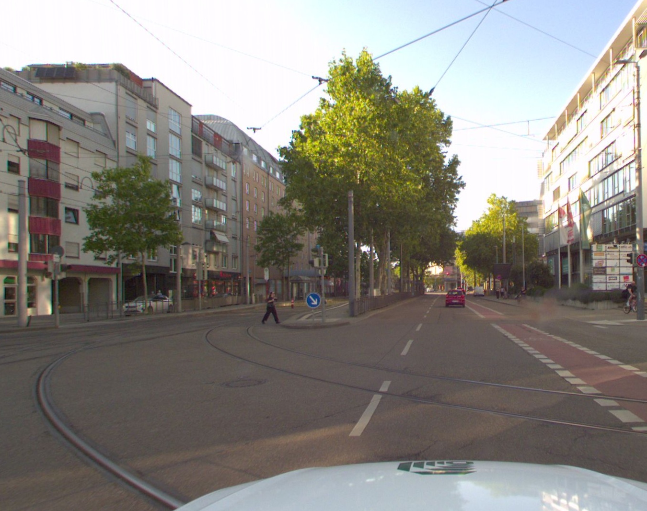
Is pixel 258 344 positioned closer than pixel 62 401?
No

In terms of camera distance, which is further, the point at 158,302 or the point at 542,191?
the point at 542,191

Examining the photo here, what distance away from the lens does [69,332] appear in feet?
70.3

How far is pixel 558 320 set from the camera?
66.7 feet

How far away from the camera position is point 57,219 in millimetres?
42331

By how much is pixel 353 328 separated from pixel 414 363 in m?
8.65

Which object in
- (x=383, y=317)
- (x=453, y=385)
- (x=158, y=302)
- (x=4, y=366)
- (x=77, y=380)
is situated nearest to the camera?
(x=453, y=385)

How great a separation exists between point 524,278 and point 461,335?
3962cm

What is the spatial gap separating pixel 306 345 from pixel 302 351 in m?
1.29

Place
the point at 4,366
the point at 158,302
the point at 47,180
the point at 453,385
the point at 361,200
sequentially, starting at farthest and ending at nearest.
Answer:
the point at 47,180 > the point at 158,302 > the point at 361,200 > the point at 4,366 > the point at 453,385

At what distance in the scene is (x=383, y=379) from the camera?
7.86 m

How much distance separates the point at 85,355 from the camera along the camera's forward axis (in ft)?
43.8

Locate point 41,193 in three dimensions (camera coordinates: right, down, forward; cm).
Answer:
(-1982, -435, 4030)

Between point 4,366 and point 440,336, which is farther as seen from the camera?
point 440,336

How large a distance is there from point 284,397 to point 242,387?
4.03ft

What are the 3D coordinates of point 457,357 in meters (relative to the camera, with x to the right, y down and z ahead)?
(2.93, 2.20, 9.62)

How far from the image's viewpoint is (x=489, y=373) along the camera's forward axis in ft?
25.3

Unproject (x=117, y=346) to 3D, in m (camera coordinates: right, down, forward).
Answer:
(-5.77, 2.68, 15.29)

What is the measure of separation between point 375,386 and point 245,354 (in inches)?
215

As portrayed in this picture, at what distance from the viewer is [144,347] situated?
14.4 meters

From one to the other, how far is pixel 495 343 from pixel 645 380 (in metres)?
5.43

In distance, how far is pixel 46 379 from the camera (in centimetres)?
969

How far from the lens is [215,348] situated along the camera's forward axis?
1359cm
